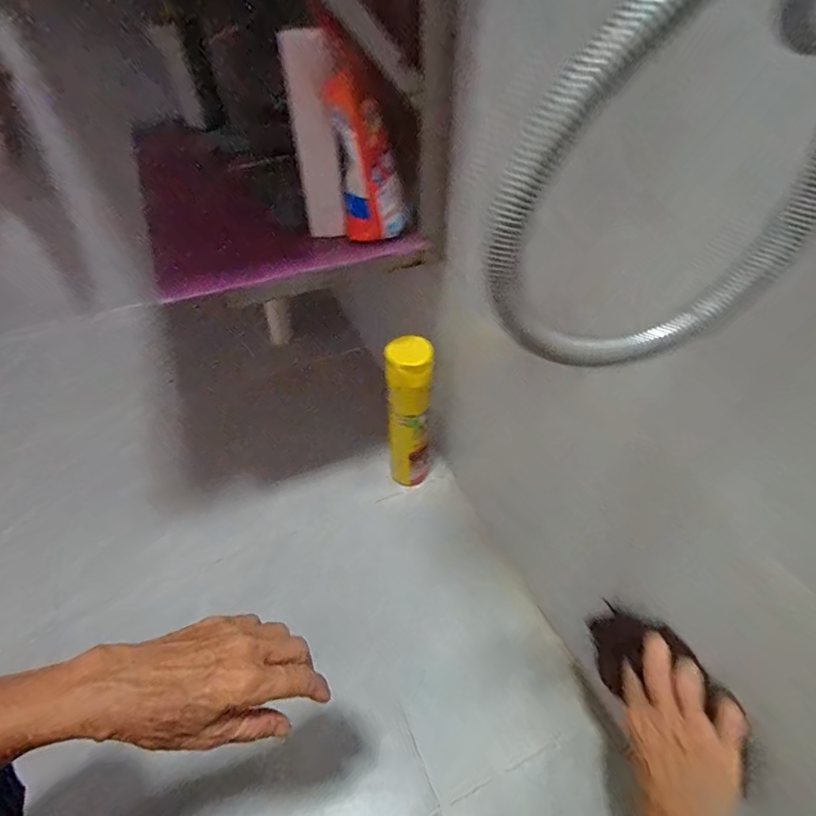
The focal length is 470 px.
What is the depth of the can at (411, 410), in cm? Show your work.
Endpoints: (408, 334), (417, 485)
Actual span ~ 23.3 cm
Span in the image = sqrt((417 - 408)**2 + (485 - 334)**2) = 151 px
Distance from the camera = focal length * actual span / span in the image = 470 * 23.3 / 151 = 72.5 cm
